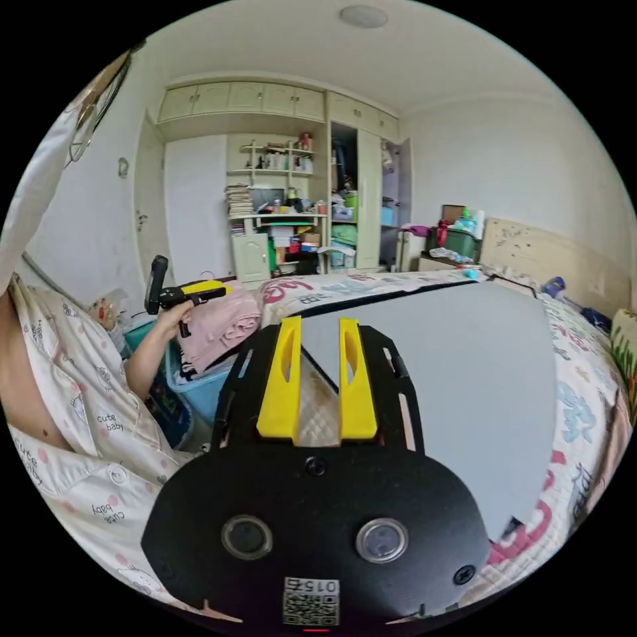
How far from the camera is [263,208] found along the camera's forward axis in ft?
7.525

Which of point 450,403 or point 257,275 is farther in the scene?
point 257,275

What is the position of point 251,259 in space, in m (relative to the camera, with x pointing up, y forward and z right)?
(0.892, 2.452, -0.919)

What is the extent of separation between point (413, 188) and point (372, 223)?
104.2 cm

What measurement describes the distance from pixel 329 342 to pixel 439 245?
8.842ft

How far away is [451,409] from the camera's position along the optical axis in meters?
0.172

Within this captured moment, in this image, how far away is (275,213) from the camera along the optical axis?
7.843 ft

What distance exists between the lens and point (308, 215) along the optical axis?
2.501m

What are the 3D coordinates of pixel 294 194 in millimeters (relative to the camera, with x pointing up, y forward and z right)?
(2123, 2666, -357)

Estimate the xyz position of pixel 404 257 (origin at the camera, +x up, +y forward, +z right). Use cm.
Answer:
(103.0, 265.6, 138.4)

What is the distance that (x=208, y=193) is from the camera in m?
2.264

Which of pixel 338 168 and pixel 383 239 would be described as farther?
pixel 383 239

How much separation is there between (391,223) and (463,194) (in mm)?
1493

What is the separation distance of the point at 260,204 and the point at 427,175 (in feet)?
9.228

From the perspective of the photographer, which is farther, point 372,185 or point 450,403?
point 372,185

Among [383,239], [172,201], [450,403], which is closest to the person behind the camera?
[450,403]

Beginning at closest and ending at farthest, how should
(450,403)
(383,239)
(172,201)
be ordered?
(450,403), (172,201), (383,239)

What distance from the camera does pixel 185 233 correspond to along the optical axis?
2382mm

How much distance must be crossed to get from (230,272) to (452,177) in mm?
3997

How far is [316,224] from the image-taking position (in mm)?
2685

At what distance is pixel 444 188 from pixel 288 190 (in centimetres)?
254.9

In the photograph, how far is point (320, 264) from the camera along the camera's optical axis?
102.30 inches

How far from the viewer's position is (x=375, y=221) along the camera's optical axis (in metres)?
2.903
